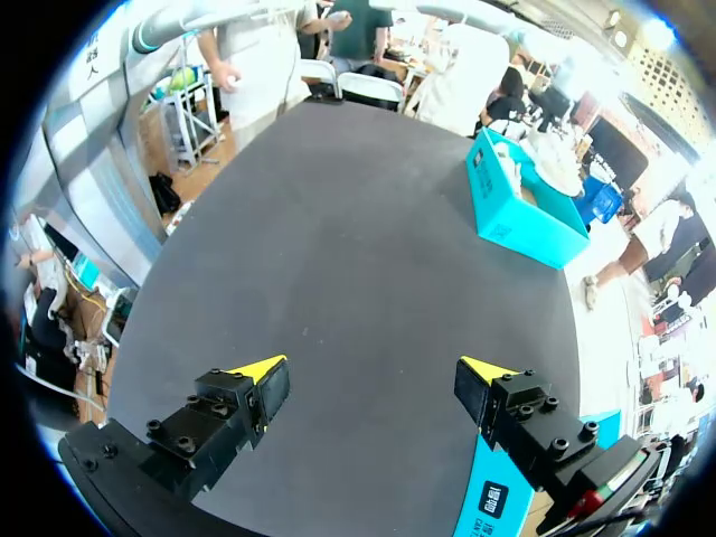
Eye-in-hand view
Tell me the distance from the camera to point x=559, y=302. In cm, please.
Point x=559, y=302 lies at roughly 46.6 cm from the camera.
Point x=328, y=84 and point x=501, y=147: which of them is farther from the lens?
Comparing point x=501, y=147 and point x=328, y=84, the more distant object is point x=328, y=84.
For my depth test, please say which of point x=324, y=418 and point x=227, y=133 is the farther object.
Between point x=324, y=418 and point x=227, y=133, the one lying at greater depth is point x=227, y=133.
